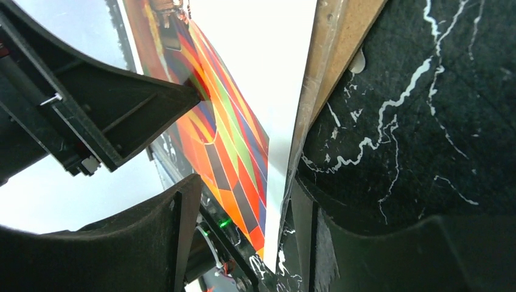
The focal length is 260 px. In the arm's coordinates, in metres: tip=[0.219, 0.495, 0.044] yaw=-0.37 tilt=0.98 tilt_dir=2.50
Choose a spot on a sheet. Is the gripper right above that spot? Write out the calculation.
Sheet: at (232, 136)
Spot straight below the gripper: (272, 166)
Offset right in the picture ≈ -0.046 m
Offset up in the picture ≈ -0.005 m, after correcting for the viewing angle (in raw pixels, the point is above the landing spot)
Picture right, in the arm's axes = (cos(yaw), sin(yaw)) = (cos(-0.37), sin(-0.37)) = (0.932, -0.362)
Picture up, in the arm's axes = (-sin(yaw), cos(yaw)) = (0.362, 0.932)
Move = offset right * picture right + offset up * picture up = -0.046 * (0.932, -0.362) + (-0.005) * (0.362, 0.932) = (-0.045, 0.012) m
Target = tip + move = (0.219, 0.495) + (-0.045, 0.012) = (0.174, 0.507) m
Length of the move = sqrt((-0.045)^2 + 0.012^2) = 0.047 m
Lined up (within 0.02 m)? 0.047 >= 0.02, so no
